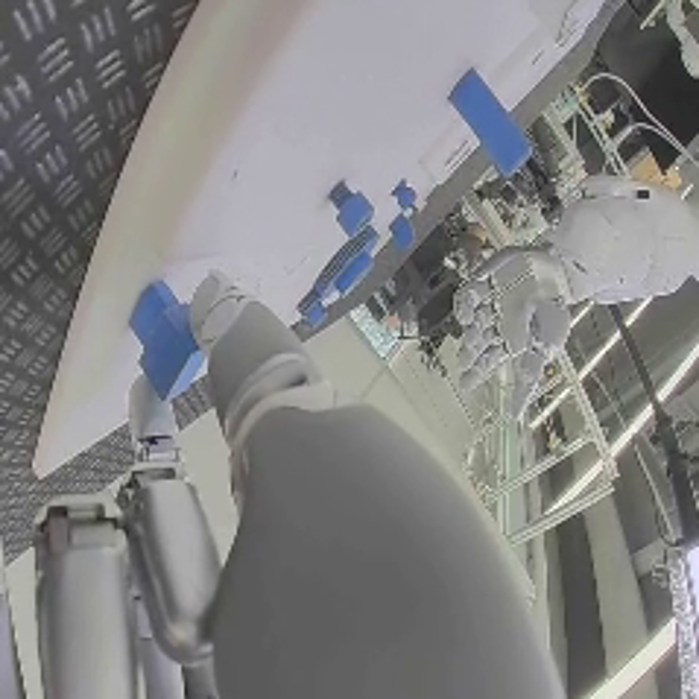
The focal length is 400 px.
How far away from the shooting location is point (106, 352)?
10.6 centimetres

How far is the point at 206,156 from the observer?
6.8 centimetres

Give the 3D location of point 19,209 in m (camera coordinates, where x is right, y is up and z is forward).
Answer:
(-0.056, 0.024, 0.054)

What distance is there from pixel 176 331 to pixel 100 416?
7.1 centimetres

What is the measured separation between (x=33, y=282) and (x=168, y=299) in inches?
1.52

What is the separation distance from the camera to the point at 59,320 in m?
0.083

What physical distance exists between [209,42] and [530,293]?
38.9 cm

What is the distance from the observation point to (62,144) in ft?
0.180

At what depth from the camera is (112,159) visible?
0.068 metres

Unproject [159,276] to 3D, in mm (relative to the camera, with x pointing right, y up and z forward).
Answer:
(-51, 18, 102)

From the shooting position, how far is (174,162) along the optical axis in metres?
0.069

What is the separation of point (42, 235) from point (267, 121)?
4.7 centimetres

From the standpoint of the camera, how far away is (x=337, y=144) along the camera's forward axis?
10.7 cm

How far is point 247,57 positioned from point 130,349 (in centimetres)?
9.1

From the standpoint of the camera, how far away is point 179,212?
73mm

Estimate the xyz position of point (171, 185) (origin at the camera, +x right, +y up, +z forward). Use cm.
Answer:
(-3.3, 2.7, 7.1)

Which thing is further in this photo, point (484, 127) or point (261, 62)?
point (484, 127)

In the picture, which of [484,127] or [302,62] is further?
[484,127]

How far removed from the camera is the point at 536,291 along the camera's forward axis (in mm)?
390

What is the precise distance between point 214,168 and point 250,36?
0.067 feet
